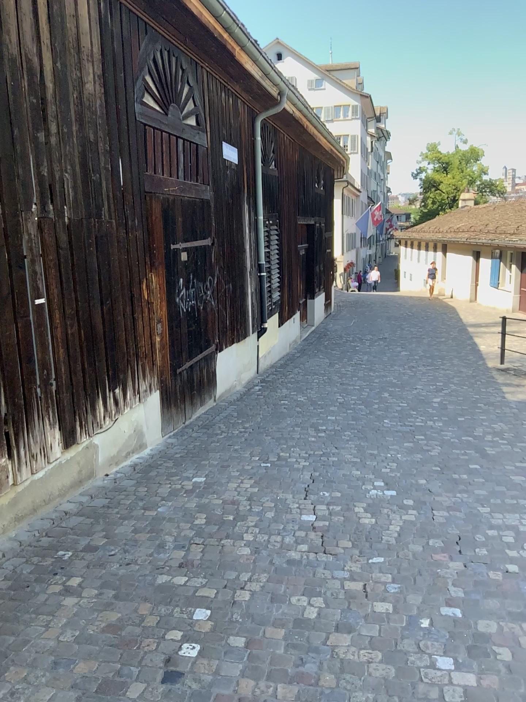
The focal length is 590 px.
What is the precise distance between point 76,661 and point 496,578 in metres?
2.16

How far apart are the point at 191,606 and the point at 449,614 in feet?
4.13

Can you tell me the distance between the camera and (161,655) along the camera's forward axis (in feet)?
8.32

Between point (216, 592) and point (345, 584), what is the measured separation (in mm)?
685

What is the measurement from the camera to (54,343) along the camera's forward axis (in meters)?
4.20

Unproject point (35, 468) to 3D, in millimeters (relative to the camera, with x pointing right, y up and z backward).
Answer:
(-1565, -821, -4008)

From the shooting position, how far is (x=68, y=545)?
3621 mm

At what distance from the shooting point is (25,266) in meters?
3.84

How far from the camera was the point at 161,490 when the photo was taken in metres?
4.60

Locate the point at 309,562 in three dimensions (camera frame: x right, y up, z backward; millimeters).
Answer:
(263, -1233, -3387)

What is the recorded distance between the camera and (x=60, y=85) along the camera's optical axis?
14.0ft

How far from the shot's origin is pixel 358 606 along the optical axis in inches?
114

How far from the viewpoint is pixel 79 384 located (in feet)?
14.9

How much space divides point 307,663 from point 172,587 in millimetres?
931

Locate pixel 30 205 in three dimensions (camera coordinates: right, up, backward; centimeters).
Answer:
(-153, 94, -383)

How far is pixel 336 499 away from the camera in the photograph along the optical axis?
4379 mm
